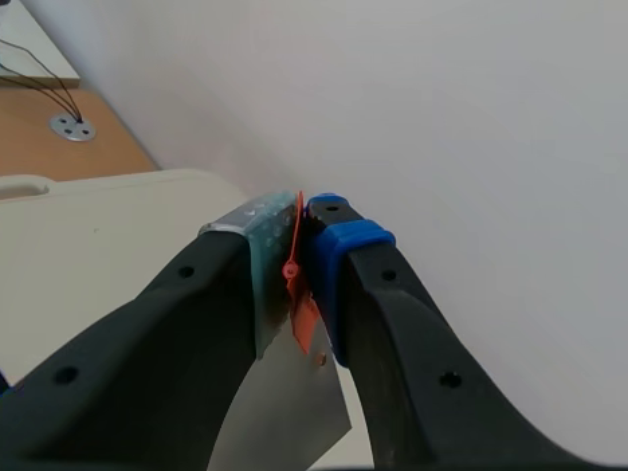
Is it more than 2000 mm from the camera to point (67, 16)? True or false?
false
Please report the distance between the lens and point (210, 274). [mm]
91 mm
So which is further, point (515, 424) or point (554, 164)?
point (554, 164)
